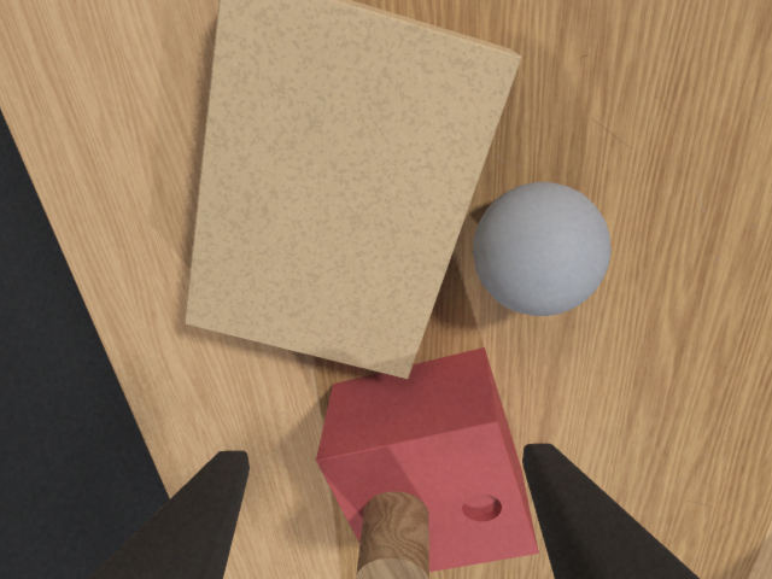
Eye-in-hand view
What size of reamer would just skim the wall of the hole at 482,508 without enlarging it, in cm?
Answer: approx. 2.2 cm
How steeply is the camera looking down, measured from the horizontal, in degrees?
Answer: approx. 62°
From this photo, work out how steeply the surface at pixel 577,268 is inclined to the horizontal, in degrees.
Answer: approx. 22°
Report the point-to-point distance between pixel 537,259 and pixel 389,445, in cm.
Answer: approx. 12.3 cm
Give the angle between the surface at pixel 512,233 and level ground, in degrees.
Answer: approx. 50°
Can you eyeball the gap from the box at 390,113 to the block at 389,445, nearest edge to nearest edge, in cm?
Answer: approx. 1.6 cm
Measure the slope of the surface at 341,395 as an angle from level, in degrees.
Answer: approx. 90°
